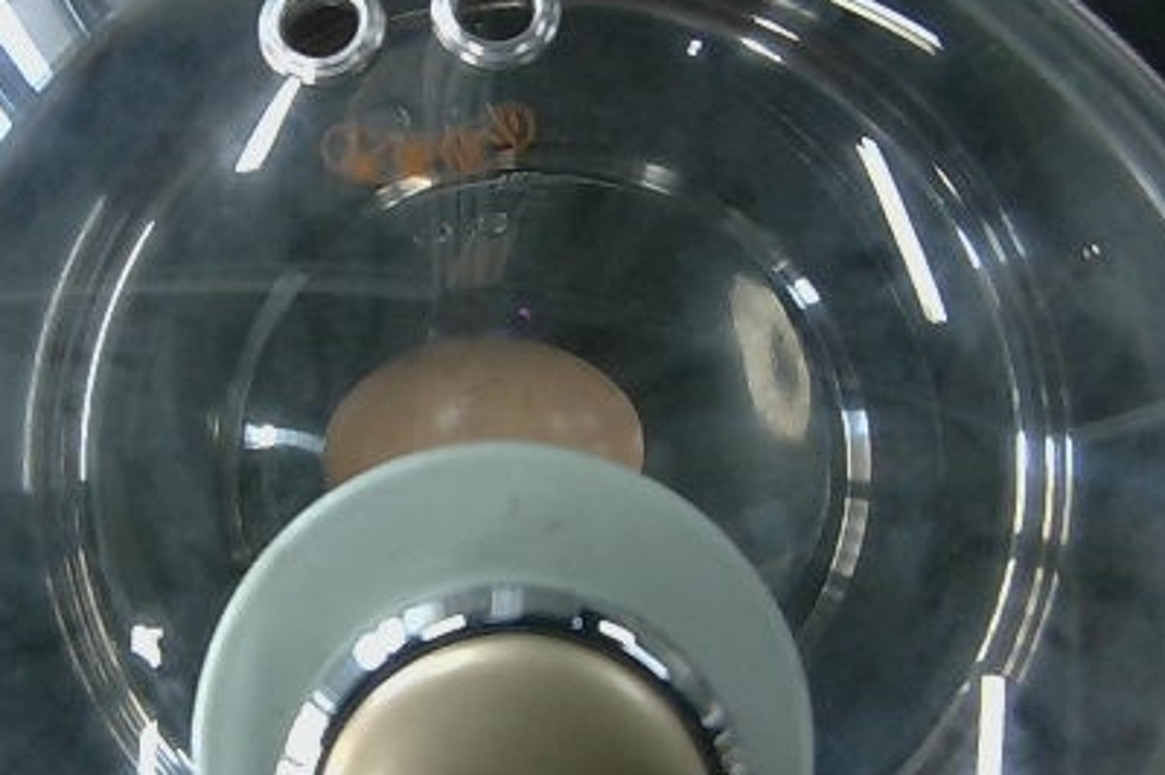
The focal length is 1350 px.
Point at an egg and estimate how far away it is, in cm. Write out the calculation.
Pixel: (452, 388)
Endpoints: (333, 415), (627, 398)
Size in pixels = √((627 - 333)² + (415 - 398)²) = 294 px
Real size ≈ 5.3 cm
Distance = focal length · real size / size in pixels = 1350 · 5.3 / 294 = 24.3 cm
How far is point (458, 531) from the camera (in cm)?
14.4
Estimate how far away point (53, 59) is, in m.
0.193
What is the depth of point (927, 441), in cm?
22.6
